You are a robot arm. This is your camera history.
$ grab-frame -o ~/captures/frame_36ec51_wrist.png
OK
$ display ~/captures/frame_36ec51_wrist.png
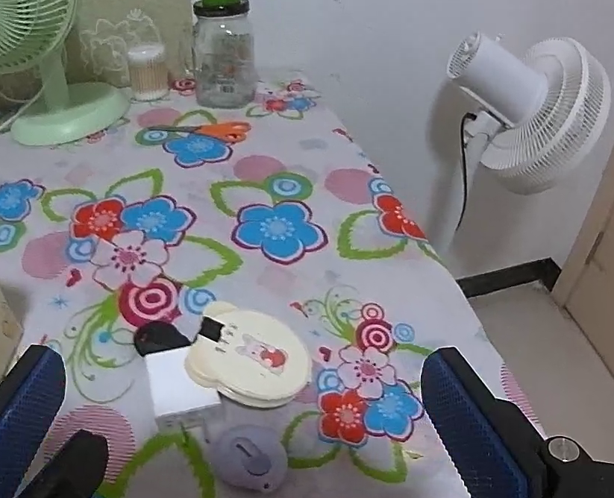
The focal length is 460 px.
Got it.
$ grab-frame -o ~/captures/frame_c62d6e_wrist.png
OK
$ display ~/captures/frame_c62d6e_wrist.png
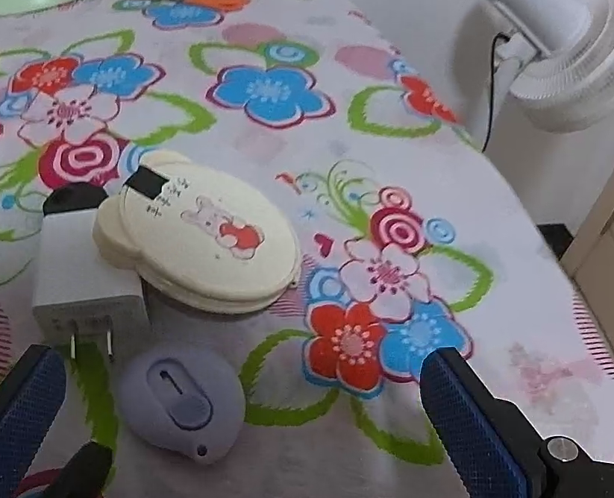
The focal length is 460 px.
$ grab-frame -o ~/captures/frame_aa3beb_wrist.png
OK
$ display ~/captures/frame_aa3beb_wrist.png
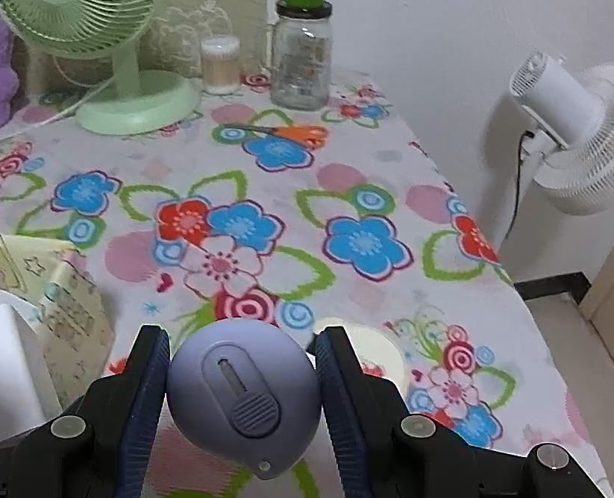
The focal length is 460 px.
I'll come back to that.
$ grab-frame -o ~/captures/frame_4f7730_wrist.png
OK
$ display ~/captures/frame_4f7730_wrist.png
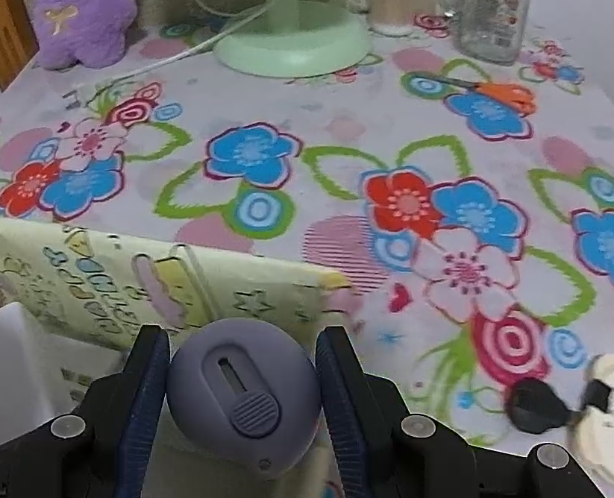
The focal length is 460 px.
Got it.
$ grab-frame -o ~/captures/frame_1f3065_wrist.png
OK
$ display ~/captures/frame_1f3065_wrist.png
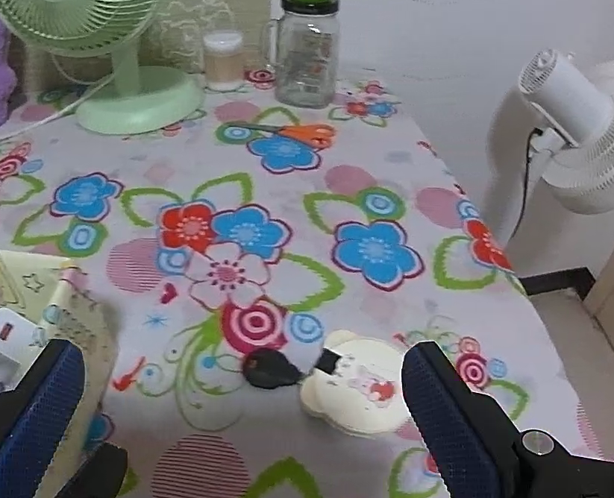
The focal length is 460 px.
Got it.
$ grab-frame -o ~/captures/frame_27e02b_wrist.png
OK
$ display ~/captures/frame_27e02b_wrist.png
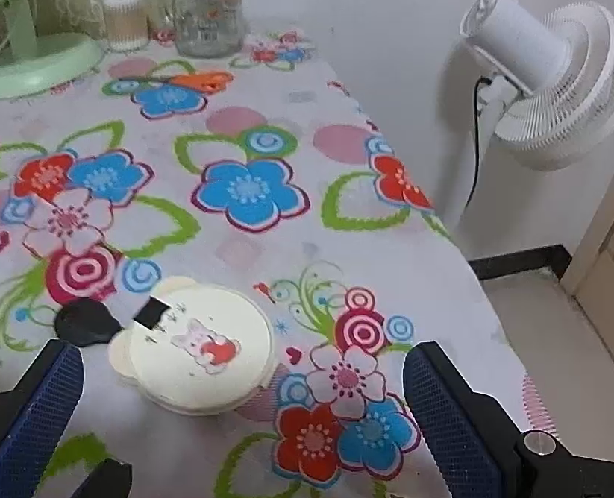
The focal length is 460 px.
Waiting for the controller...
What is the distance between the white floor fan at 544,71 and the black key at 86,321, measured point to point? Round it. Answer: About 65 centimeters, straight-line.
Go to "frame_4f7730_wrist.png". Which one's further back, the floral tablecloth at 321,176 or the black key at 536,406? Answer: It's the floral tablecloth.
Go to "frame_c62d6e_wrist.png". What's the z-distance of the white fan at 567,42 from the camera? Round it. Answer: Looks like 53 centimeters.
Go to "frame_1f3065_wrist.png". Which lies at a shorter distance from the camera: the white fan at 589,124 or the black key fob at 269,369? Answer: The black key fob is nearer.
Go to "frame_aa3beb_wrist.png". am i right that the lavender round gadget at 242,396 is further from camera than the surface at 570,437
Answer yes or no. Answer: No.
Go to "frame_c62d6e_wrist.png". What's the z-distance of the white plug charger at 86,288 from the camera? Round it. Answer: Approximately 14 centimeters.
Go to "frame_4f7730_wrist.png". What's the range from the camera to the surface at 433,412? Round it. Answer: Somewhere near 22 centimeters.
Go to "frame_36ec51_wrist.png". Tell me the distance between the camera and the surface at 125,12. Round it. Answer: It's 58 centimeters away.
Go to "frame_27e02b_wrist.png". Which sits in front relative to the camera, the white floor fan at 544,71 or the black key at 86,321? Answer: The black key, by the look of it.
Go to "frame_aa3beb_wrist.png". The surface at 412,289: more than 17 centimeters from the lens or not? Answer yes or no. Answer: Yes.
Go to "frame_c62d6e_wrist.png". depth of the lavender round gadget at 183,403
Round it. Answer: Depth: 13 centimeters.
